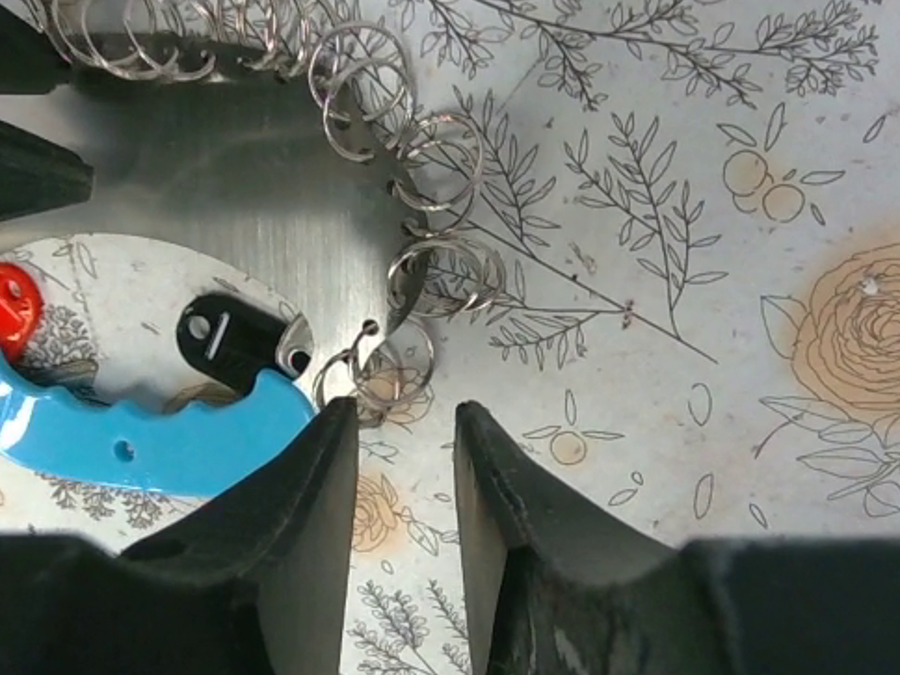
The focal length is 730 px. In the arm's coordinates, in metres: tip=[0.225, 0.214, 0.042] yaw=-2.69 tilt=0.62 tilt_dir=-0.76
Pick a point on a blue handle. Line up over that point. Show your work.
Blue handle: at (125, 428)
Going straight down, the gripper lands at: (444, 356)
Gap right in the picture ≈ -0.088 m
Gap up in the picture ≈ -0.025 m
Picture right, in the arm's axes = (cos(yaw), sin(yaw)) = (cos(-2.69), sin(-2.69)) = (-0.900, -0.436)
Picture up, in the arm's axes = (-sin(yaw), cos(yaw)) = (0.436, -0.900)
Move = gap right × picture right + gap up × picture up = -0.088 × (-0.900, -0.436) + (-0.025) × (0.436, -0.900) = (0.068, 0.061) m
Target = tip + move = (0.225, 0.214) + (0.068, 0.061) = (0.293, 0.275) m
Length of the move = √(0.068² + 0.061²) = 0.091 m
Already lined up (within 0.02 m)? 0.091 ≥ 0.02, so no
